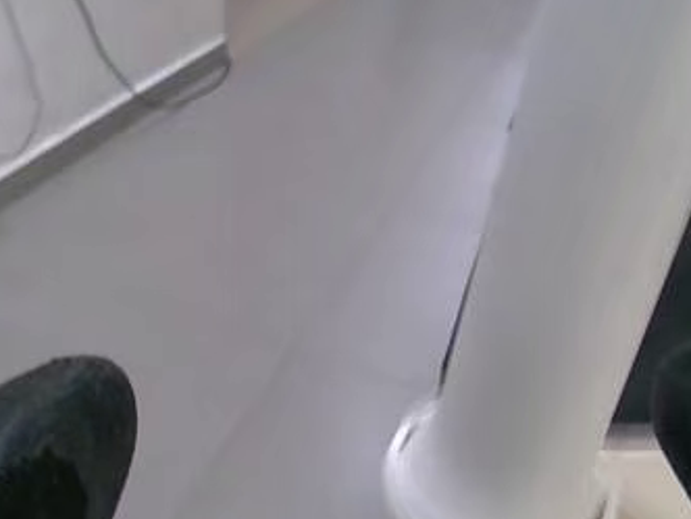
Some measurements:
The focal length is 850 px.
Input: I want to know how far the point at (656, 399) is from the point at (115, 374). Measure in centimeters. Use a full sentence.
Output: From the point at (656, 399) to the point at (115, 374) it is 6.5 centimeters.
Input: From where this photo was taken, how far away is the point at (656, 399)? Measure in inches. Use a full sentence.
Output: The point at (656, 399) appears at a camera distance of 4.0 inches.
